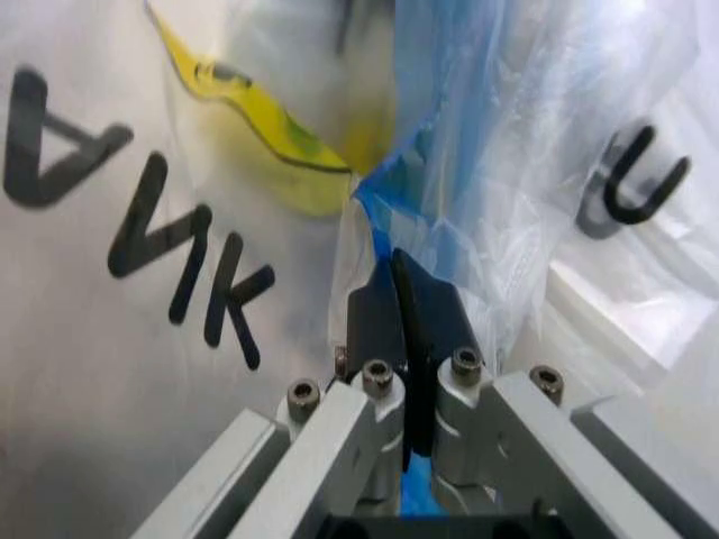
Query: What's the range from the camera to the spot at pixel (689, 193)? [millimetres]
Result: 151 mm.
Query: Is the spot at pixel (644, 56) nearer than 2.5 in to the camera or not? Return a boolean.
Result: False
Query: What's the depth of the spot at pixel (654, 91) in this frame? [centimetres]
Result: 15.0 cm.
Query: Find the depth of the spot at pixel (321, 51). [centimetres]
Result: 18.0 cm.
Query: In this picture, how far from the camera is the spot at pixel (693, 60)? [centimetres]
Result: 15.0 cm.
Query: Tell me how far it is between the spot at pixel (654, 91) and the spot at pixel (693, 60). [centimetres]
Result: 1.8 cm.
